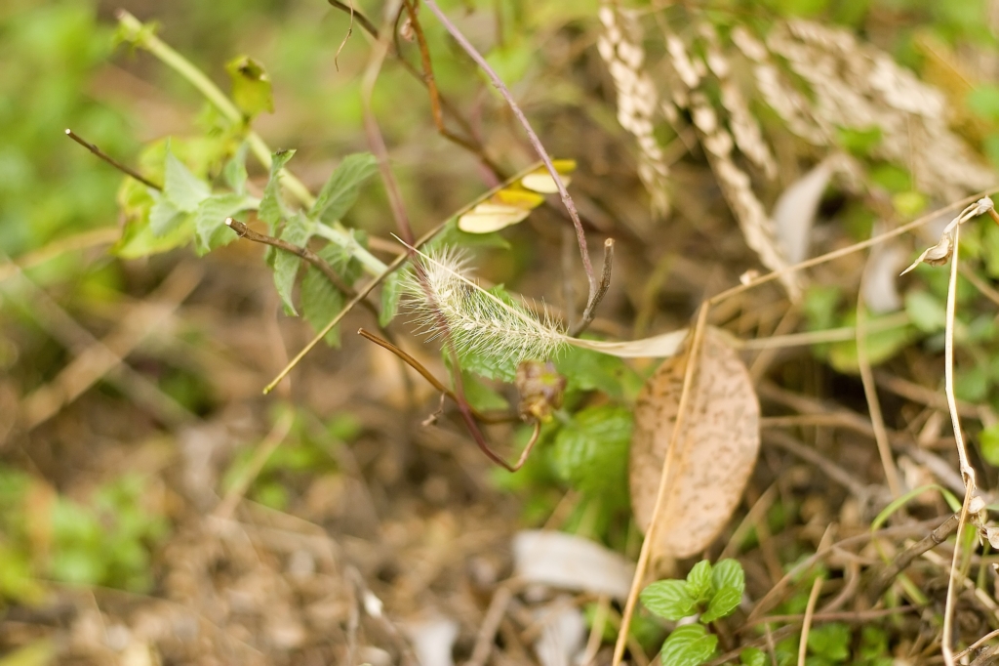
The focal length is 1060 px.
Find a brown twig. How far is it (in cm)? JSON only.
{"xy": [381, 277], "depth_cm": 27.9}
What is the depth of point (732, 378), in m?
0.295
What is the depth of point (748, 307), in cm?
37.1
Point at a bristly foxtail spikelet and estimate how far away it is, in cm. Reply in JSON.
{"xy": [476, 312], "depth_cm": 26.0}
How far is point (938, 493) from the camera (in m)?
0.302
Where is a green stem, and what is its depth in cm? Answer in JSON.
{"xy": [236, 118], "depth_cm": 31.1}
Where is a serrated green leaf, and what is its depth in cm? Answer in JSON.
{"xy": [322, 298], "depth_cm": 28.4}
